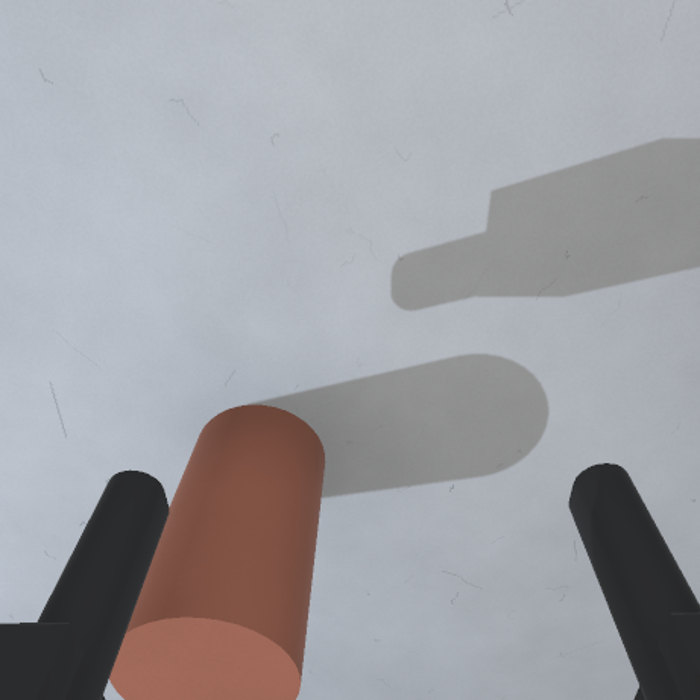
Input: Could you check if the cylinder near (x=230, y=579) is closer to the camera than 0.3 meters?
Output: Yes.
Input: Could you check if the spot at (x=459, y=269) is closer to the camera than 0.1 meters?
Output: No.
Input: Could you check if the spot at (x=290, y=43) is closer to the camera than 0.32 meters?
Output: Yes.
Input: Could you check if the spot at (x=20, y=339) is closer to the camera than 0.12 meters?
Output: No.
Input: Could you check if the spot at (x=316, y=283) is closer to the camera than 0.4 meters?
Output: Yes.
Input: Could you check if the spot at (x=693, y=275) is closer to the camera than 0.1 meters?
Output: No.
